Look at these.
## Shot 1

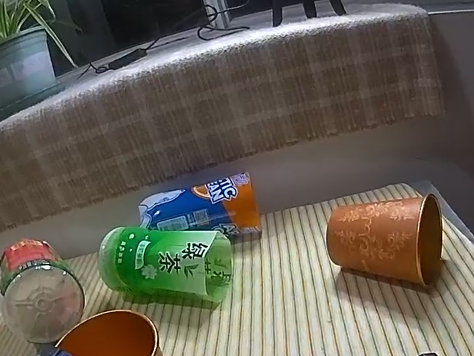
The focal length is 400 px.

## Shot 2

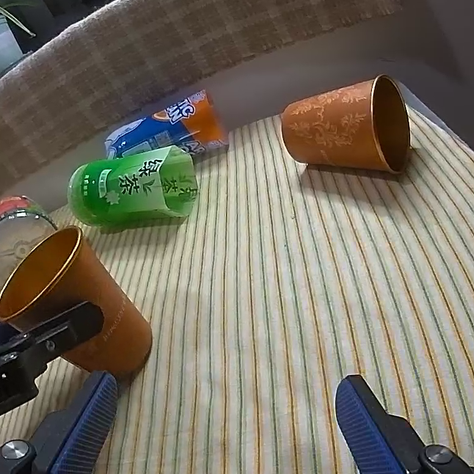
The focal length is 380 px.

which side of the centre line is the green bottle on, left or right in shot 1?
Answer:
left
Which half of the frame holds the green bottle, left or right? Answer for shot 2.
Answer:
left
